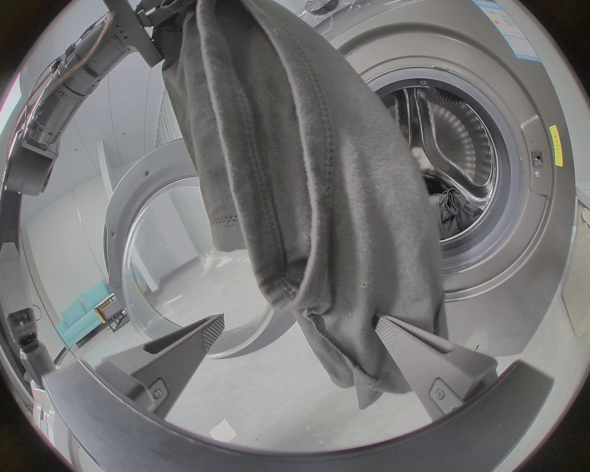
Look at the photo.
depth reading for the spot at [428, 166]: 13.9 inches
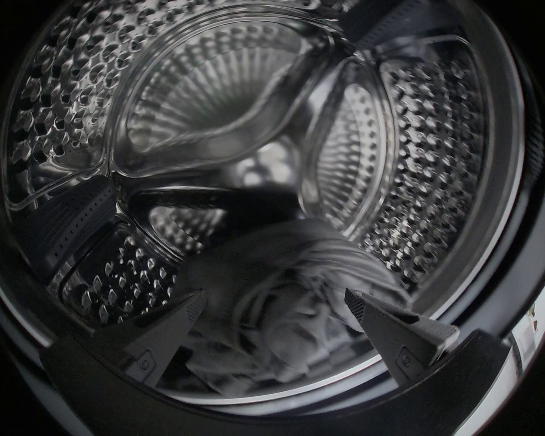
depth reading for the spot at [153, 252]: 8.6 inches
